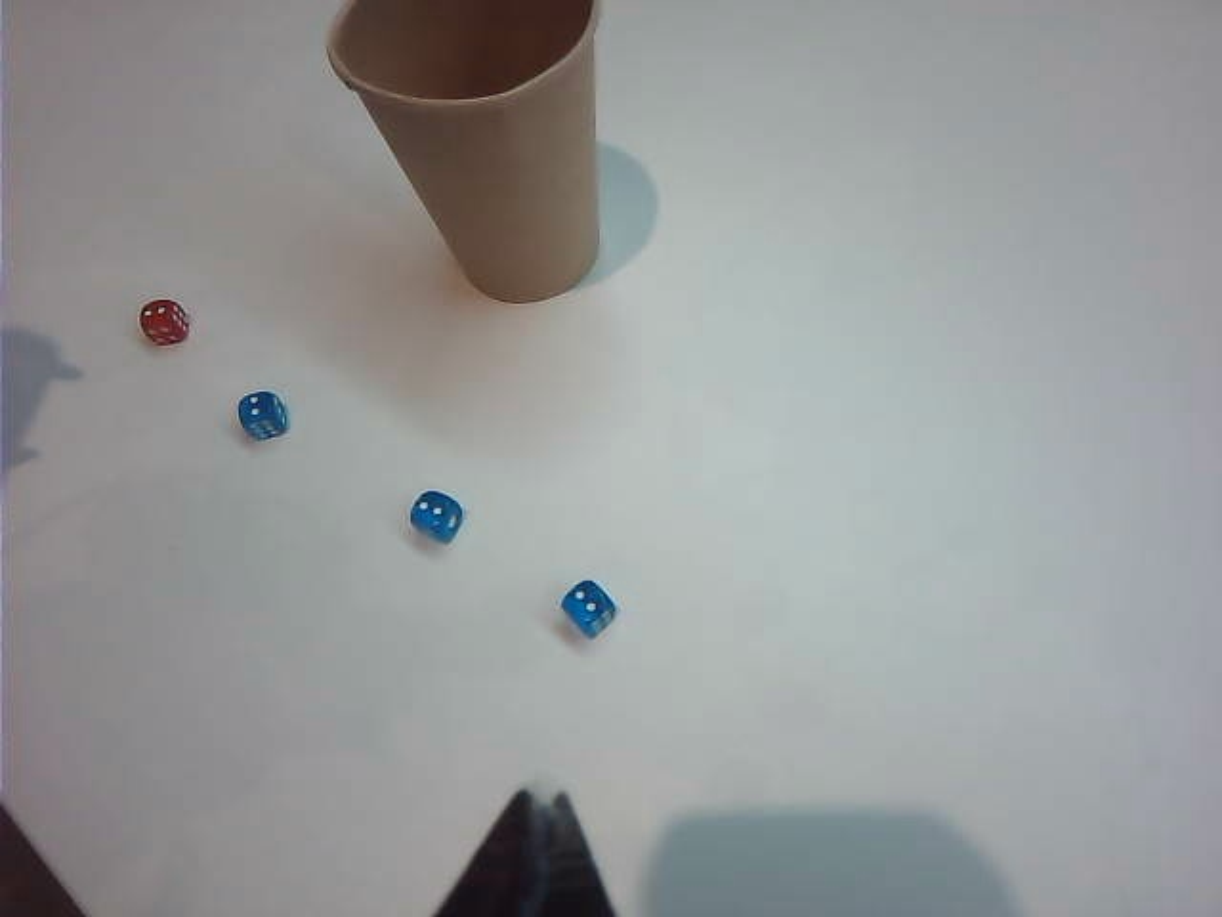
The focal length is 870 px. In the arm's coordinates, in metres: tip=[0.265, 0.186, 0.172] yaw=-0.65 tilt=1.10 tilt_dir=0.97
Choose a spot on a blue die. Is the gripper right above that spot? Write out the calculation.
Blue die: at (587, 606)
Where the gripper would land: (639, 904)
Offset right in the picture ≈ -0.014 m
Offset up in the picture ≈ 0.072 m
Picture right, in the arm's axes = (cos(yaw), sin(yaw)) = (cos(-0.65), sin(-0.65)) = (0.796, -0.605)
Picture up, in the arm's axes = (-sin(yaw), cos(yaw)) = (0.605, 0.796)
Move = offset right * picture right + offset up * picture up = -0.014 * (0.796, -0.605) + 0.072 * (0.605, 0.796) = (0.032, 0.066) m
Goal = tip + move = (0.265, 0.186) + (0.032, 0.066) = (0.297, 0.252) m
Length of the move = sqrt(0.032^2 + 0.066^2) = 0.073 m
Lined up (within 0.02 m)? 0.073 >= 0.02, so no
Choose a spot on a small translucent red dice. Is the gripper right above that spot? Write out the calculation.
Small translucent red dice: at (163, 319)
Where the gripper would land: (639, 904)
Offset right in the picture ≈ -0.169 m
Offset up in the picture ≈ 0.182 m
Picture right, in the arm's axes = (cos(yaw), sin(yaw)) = (cos(-0.65), sin(-0.65)) = (0.796, -0.605)
Picture up, in the arm's axes = (-sin(yaw), cos(yaw)) = (0.605, 0.796)
Move = offset right * picture right + offset up * picture up = -0.169 * (0.796, -0.605) + 0.182 * (0.605, 0.796) = (-0.024, 0.247) m
Goal = tip + move = (0.265, 0.186) + (-0.024, 0.247) = (0.241, 0.433) m
Length of the move = sqrt((-0.024)^2 + 0.247^2) = 0.248 m
Lined up (within 0.02 m)? 0.248 >= 0.02, so no
